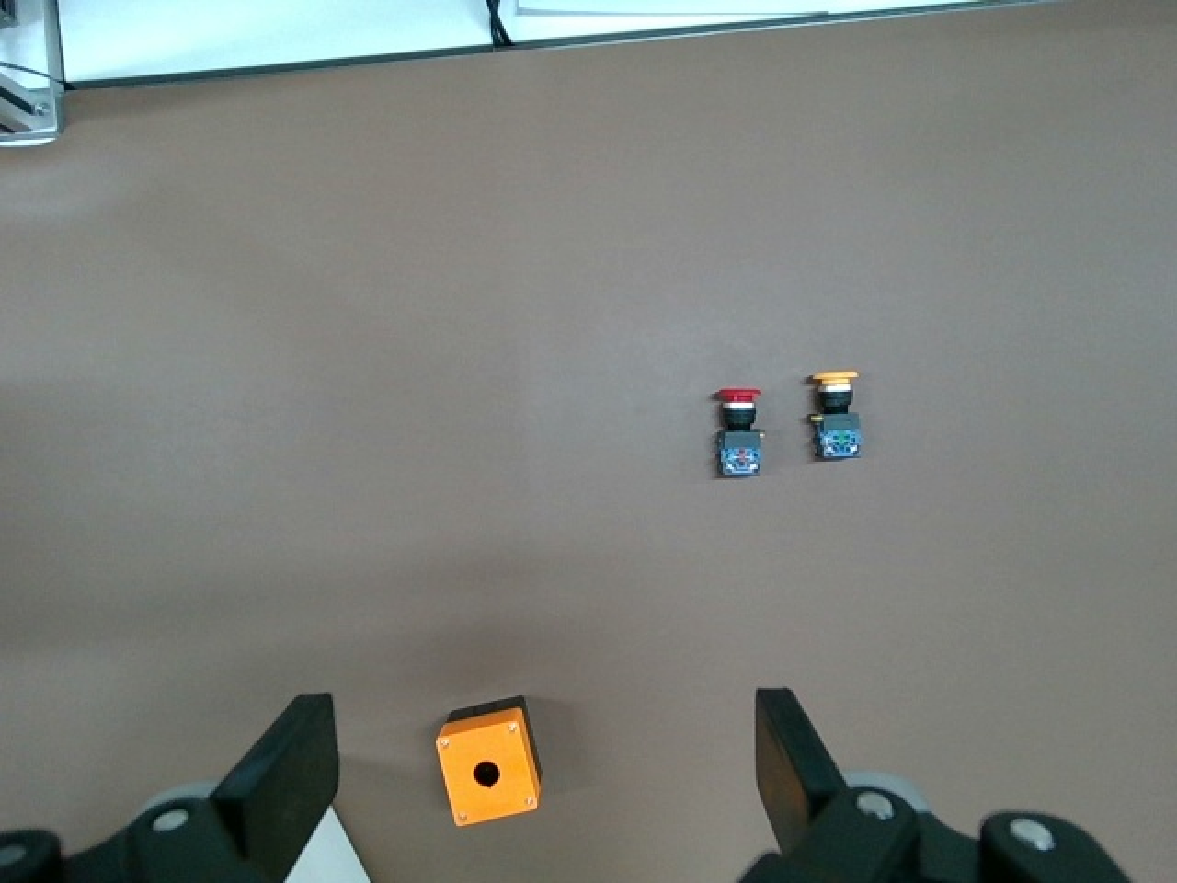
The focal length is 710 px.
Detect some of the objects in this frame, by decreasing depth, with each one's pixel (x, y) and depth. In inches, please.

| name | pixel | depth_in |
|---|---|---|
| small blue black device | [738, 444] | 24.6 |
| small blue black device | [837, 431] | 24.6 |
| orange box | [490, 764] | 23.7 |

